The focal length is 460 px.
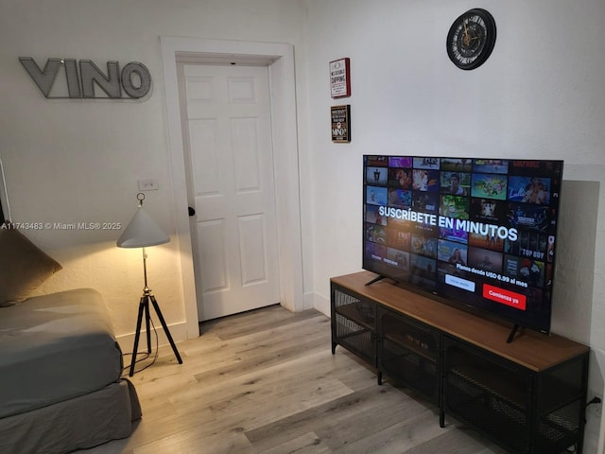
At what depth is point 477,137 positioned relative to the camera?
7.97 ft

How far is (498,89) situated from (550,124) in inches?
13.1

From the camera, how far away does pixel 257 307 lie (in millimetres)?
4145

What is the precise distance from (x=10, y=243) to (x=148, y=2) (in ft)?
5.94

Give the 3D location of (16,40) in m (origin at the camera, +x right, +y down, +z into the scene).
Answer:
(-1.74, -1.14, 2.83)

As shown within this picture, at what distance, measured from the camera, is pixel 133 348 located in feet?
10.4

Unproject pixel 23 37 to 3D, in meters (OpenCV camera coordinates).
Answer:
(-1.71, -1.16, 2.85)

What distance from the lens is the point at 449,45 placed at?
2.49 meters

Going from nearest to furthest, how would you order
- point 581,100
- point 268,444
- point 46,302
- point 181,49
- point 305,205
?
point 581,100 → point 268,444 → point 46,302 → point 181,49 → point 305,205

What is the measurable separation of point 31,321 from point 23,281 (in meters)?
0.45

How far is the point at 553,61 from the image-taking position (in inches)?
79.9

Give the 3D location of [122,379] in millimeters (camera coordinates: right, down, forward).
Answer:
(-957, 812, 2471)

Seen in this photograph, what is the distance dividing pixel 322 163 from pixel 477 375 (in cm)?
210

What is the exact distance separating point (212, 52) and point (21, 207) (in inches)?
66.0

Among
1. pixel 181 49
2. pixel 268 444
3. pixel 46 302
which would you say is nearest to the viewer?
pixel 268 444

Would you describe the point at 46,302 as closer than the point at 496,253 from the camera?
No

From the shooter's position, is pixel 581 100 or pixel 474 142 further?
pixel 474 142

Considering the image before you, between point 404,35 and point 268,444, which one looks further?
point 404,35

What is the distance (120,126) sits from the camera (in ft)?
10.4

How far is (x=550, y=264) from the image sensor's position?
1.95 meters

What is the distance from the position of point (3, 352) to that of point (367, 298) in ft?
6.16

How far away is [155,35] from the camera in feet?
10.5

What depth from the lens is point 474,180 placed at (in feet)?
7.30
